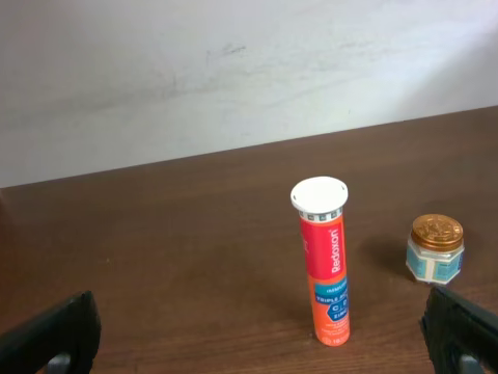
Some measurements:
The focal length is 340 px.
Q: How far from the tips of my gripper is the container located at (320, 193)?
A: Around 11.4cm, I'd say.
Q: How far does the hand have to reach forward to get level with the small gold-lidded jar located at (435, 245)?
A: Approximately 15.3cm.
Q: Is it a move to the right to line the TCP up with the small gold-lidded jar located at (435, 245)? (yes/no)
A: yes
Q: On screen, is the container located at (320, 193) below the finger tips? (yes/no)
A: No.
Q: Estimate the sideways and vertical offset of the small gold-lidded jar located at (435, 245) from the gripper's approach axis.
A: Move the gripper 13.9cm to the right and 9.0cm down.
